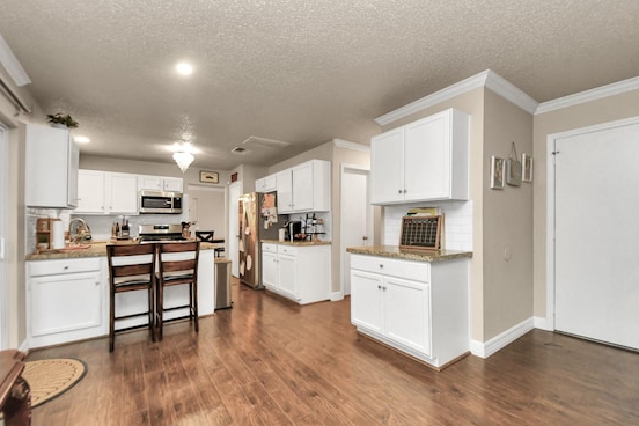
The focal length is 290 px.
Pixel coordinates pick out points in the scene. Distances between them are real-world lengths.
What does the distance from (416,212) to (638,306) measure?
2.13 metres

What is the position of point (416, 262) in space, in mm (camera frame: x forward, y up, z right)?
(2450, -421, 810)

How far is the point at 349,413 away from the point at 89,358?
235 cm

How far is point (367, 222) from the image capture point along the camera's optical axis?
504 centimetres

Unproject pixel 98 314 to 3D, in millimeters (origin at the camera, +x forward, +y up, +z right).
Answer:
(2916, -1070, -2327)

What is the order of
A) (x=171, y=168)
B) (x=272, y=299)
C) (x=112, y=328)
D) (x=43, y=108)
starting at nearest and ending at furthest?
(x=112, y=328) < (x=43, y=108) < (x=272, y=299) < (x=171, y=168)

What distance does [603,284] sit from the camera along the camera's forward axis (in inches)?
115

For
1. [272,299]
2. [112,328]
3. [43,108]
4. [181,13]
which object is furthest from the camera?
[272,299]

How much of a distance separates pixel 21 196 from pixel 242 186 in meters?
3.82

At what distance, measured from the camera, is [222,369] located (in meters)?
2.30

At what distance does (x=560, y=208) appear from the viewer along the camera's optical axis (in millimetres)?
3197

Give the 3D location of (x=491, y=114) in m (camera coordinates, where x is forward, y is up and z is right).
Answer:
(2.80, 0.92, 1.61)

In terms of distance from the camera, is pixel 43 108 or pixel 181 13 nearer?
pixel 181 13

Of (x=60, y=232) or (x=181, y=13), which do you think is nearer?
(x=181, y=13)

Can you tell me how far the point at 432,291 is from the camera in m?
2.36

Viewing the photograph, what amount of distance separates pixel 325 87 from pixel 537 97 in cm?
228

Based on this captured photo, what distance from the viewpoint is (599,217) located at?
2.97 metres

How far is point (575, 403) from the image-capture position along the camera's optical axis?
75.6 inches

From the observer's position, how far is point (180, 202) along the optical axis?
5533mm

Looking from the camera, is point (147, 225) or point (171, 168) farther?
point (171, 168)

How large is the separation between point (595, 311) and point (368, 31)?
3.42 m

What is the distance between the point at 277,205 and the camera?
5289mm

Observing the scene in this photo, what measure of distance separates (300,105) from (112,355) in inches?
123
